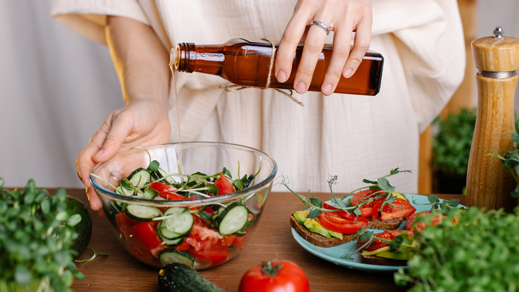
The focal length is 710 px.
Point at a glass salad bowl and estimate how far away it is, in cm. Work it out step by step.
Position in the image: (184, 201)
Endpoints: (103, 206), (268, 194)
Apparent size = √((268 − 103)² + (206 − 194)²) = 165 px
True size ≈ 18.5 cm
Distance = focal length × true size ÷ apparent size = 710 × 18.5 ÷ 165 = 79.6 cm
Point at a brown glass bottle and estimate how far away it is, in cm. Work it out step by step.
Position in the image: (257, 67)
Endpoints: (171, 55), (380, 79)
Apparent size = √((380 − 171)² + (79 − 55)²) = 210 px
True size ≈ 25.9 cm
Distance = focal length × true size ÷ apparent size = 710 × 25.9 ÷ 210 = 87.6 cm
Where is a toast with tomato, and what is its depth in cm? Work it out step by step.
Position in the image: (327, 226)
Endpoints: (290, 224), (366, 225)
Apparent size = √((366 − 290)² + (225 − 224)²) = 76 px
True size ≈ 8.9 cm
Distance = focal length × true size ÷ apparent size = 710 × 8.9 ÷ 76 = 83.1 cm
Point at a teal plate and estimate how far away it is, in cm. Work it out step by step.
Position in the image: (353, 245)
Endpoints: (323, 259), (429, 208)
Apparent size = √((429 − 323)² + (259 − 208)²) = 118 px
True size ≈ 13.2 cm
Distance = focal length × true size ÷ apparent size = 710 × 13.2 ÷ 118 = 79.4 cm
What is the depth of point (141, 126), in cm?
97.1
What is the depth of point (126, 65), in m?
1.130
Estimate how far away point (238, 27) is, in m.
1.134
